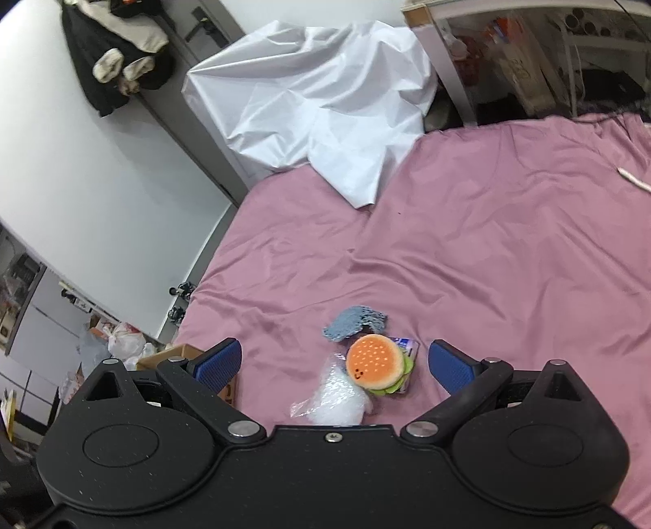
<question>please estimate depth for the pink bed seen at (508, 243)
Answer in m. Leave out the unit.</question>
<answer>0.280</answer>
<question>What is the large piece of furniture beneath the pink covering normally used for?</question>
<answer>Sleeping or resting</answer>
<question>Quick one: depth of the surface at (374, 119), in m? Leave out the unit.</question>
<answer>0.569</answer>
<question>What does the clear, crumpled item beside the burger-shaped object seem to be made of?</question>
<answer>It seems to be made of thin transparent plastic.</answer>
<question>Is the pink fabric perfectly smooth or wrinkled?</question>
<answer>The pink fabric is wrinkled.</answer>
